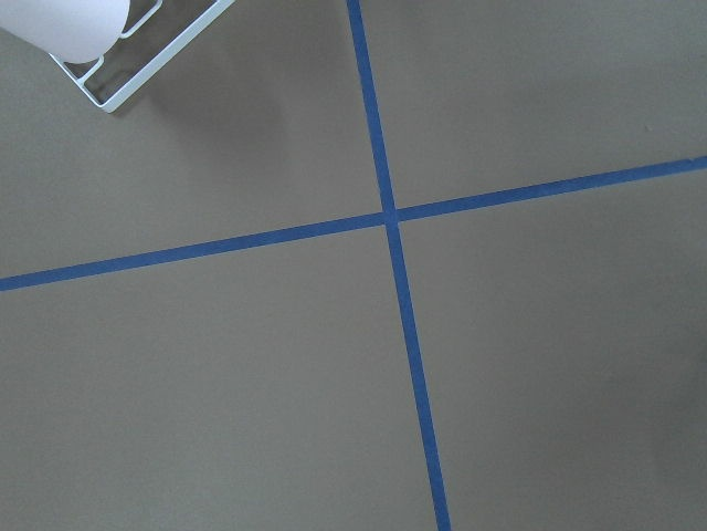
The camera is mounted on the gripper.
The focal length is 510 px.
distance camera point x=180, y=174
40 cm
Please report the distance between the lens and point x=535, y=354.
39 cm
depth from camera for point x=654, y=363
39 cm
